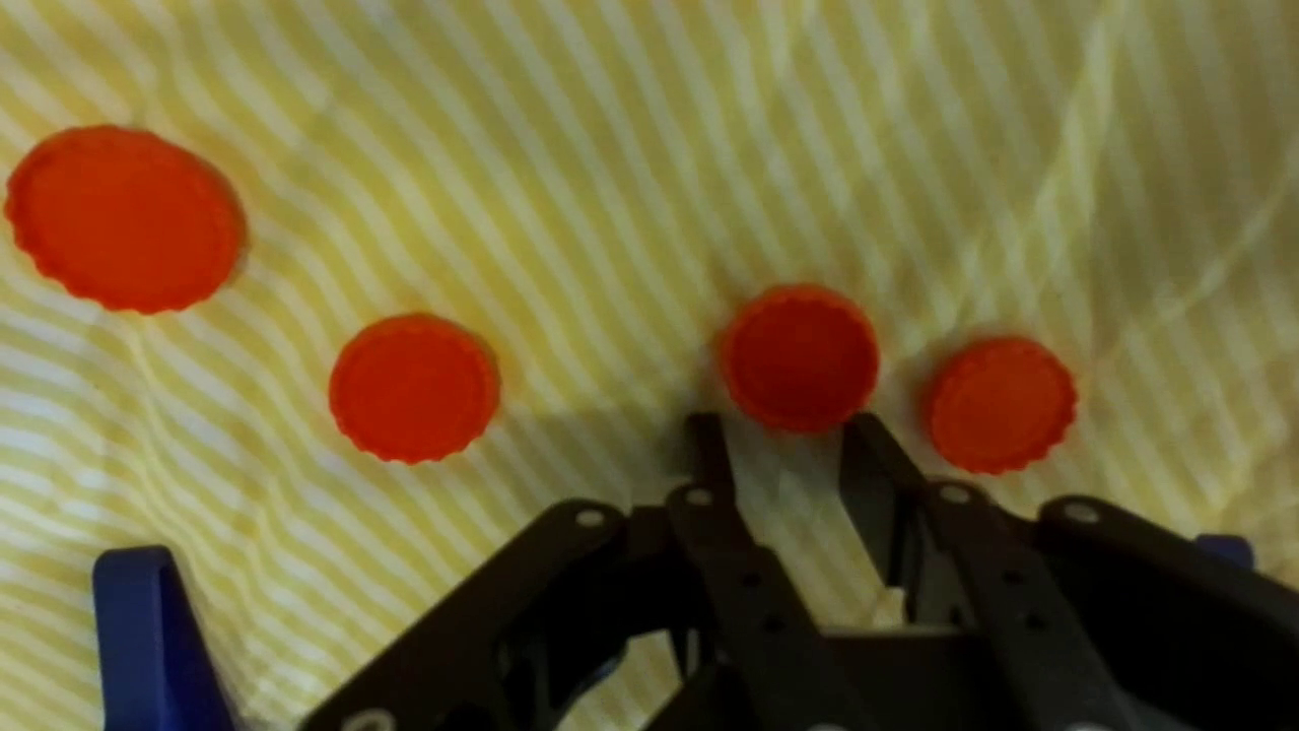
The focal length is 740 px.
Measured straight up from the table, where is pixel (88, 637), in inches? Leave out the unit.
0.0

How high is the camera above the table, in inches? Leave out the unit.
5.4

